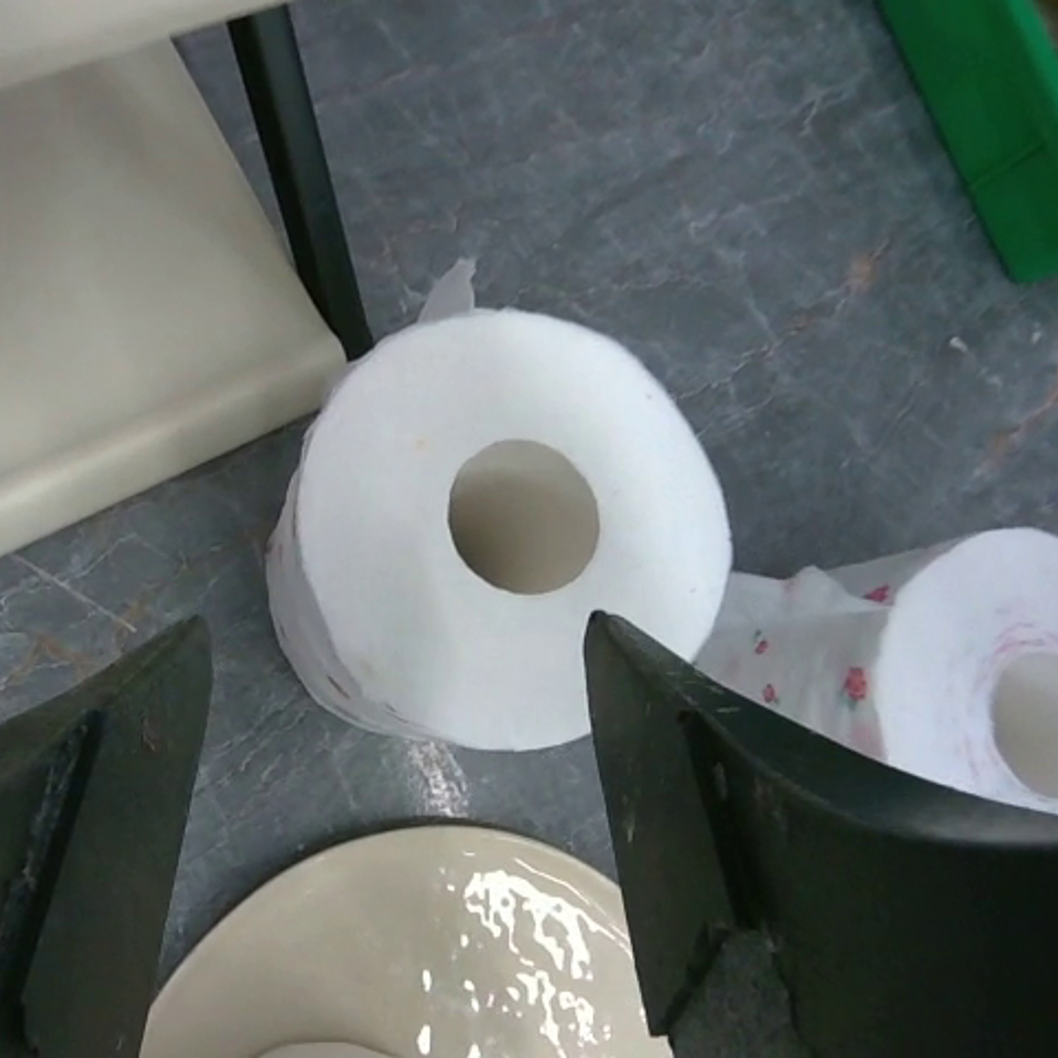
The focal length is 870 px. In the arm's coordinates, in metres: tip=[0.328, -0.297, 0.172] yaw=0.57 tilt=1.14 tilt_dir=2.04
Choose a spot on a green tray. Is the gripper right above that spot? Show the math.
Green tray: pixel (1015, 120)
Spot straight below the gripper: (356, 666)
Offset right in the picture ≈ 0.301 m
Offset up in the picture ≈ 0.248 m
Picture right, in the arm's axes = (cos(yaw), sin(yaw)) = (cos(0.57), sin(0.57)) = (0.842, 0.540)
Picture up, in the arm's axes = (-sin(yaw), cos(yaw)) = (-0.540, 0.842)
Move = offset right * picture right + offset up * picture up = 0.301 * (0.842, 0.540) + 0.248 * (-0.540, 0.842) = (0.120, 0.371) m
New position = tip + move = (0.328, -0.297) + (0.120, 0.371) = (0.448, 0.074) m
Distance to move = sqrt(0.120^2 + 0.371^2) = 0.390 m
Lined up (within 0.02 m)? 0.390 >= 0.02, so no
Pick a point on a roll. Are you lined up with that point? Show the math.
Roll: pixel (505, 483)
Spot straight below the gripper: (356, 666)
Offset right in the picture ≈ 0.040 m
Offset up in the picture ≈ 0.047 m
Picture right, in the arm's axes = (cos(yaw), sin(yaw)) = (cos(0.57), sin(0.57)) = (0.842, 0.540)
Picture up, in the arm's axes = (-sin(yaw), cos(yaw)) = (-0.540, 0.842)
Move = offset right * picture right + offset up * picture up = 0.040 * (0.842, 0.540) + 0.047 * (-0.540, 0.842) = (0.008, 0.061) m
New position = tip + move = (0.328, -0.297) + (0.008, 0.061) = (0.336, -0.236) m
Distance to move = sqrt(0.008^2 + 0.061^2) = 0.062 m
Lined up (within 0.02 m)? 0.062 >= 0.02, so no
